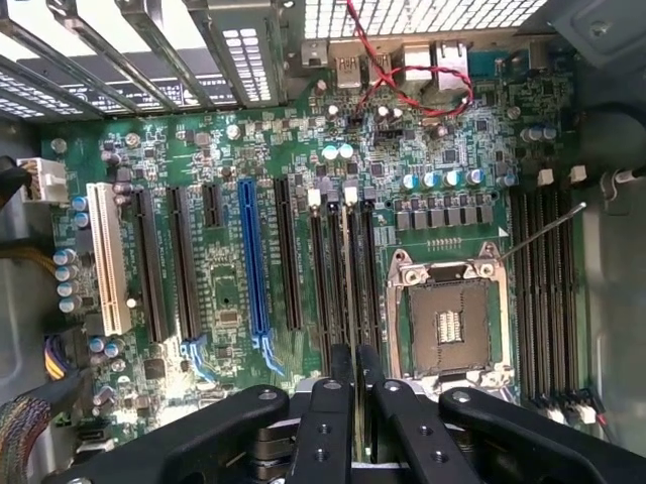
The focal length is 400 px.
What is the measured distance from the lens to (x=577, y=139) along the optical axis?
24.9 centimetres

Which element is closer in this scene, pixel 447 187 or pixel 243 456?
pixel 243 456

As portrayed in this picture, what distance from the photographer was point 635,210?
0.215 metres

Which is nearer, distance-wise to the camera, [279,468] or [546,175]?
[279,468]

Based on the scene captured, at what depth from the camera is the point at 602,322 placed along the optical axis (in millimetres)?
246

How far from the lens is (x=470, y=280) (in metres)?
0.247

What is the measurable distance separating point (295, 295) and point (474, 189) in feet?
0.423

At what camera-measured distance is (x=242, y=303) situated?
243 millimetres

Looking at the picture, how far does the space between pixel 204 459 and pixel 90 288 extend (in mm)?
190

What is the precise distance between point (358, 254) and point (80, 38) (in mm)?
168

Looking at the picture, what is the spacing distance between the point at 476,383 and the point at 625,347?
3.40 inches

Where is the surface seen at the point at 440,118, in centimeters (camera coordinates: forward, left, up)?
(24.3, -7.3, 7.9)

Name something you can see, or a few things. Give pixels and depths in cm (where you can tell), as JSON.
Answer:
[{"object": "green motherboard", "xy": [227, 292], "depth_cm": 24.2}, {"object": "long narrow ram", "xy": [354, 374]}]

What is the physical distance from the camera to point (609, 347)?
242 mm

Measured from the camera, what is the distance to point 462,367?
25.0 cm

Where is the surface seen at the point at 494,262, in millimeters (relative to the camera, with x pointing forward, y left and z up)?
(246, -107, -10)

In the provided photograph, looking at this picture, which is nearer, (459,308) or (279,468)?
(279,468)

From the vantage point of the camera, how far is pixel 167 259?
238mm
